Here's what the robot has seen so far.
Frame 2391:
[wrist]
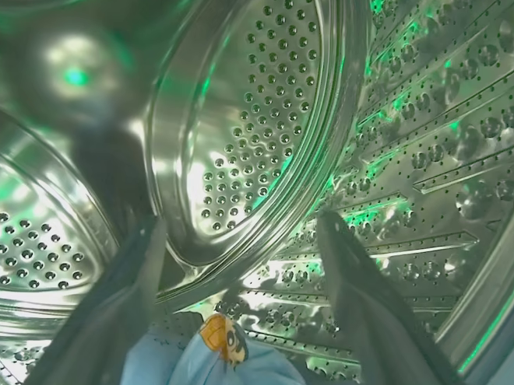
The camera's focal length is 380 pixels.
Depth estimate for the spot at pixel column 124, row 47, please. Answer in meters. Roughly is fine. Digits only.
0.29
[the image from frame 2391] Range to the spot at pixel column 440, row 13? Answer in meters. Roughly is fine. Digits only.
0.27
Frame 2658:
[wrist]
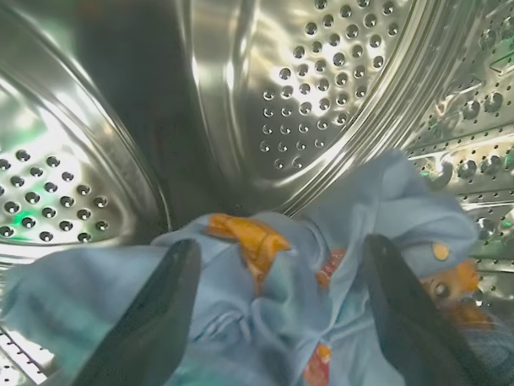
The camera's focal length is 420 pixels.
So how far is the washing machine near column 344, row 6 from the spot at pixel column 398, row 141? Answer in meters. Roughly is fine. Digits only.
0.12
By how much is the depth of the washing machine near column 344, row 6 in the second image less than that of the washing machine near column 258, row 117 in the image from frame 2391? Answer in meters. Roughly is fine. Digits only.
0.10
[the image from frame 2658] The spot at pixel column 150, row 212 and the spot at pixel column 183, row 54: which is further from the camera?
spot at pixel column 150, row 212
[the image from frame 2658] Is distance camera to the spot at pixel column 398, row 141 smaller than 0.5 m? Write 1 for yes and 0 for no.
1
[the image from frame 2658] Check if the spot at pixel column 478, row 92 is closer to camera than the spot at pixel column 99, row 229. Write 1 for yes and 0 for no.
1
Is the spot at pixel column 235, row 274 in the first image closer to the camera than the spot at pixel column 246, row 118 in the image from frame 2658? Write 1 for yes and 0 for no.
0
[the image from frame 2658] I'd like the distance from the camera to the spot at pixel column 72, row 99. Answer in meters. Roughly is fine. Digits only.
0.27
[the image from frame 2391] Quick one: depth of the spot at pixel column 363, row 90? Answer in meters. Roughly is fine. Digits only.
0.37
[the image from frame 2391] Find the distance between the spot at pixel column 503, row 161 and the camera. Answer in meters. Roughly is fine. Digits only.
0.25
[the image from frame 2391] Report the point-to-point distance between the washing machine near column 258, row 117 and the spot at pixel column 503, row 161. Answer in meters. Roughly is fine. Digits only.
0.22
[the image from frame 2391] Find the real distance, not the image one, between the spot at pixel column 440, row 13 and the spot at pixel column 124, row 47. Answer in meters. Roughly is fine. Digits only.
0.24
